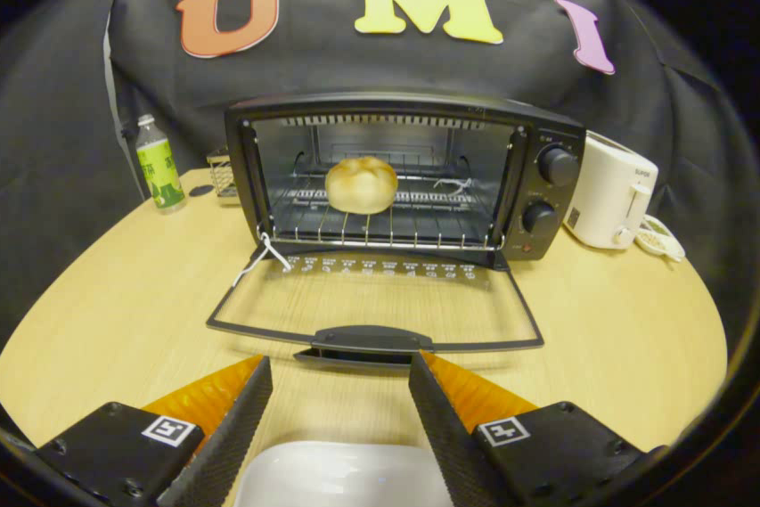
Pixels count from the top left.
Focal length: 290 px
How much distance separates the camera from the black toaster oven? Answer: 21.3 centimeters
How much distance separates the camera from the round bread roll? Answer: 26.5 centimeters
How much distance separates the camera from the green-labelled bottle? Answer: 39.6 centimeters
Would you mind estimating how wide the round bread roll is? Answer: 7.2 centimeters
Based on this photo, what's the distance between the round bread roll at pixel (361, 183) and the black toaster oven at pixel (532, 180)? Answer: 16.3 centimeters
